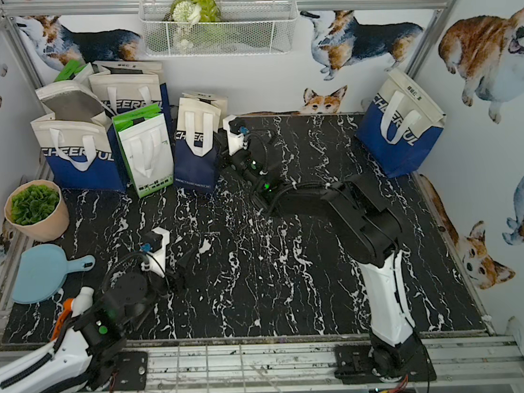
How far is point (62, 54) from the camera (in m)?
1.069
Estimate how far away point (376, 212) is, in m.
0.592
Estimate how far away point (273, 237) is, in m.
0.956
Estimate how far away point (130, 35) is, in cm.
102.8
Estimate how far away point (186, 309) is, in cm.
83.7
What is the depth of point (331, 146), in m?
1.163
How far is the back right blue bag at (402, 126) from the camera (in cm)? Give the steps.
Edge pixels: (373, 97), (431, 155)
Real size ≈ 23.2 cm
Size in pixels = √((431 - 373)² + (155 - 97)²) = 82 px
Focal length ≈ 350 px
Depth = focal length · real size / size in pixels = 350 · 23.2 / 82 = 99.0 cm
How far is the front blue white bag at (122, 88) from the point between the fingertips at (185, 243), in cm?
46.9
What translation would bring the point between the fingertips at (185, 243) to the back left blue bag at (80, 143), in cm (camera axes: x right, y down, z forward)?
-26.8, -22.6, 8.6
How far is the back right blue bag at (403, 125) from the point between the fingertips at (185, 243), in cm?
67.3
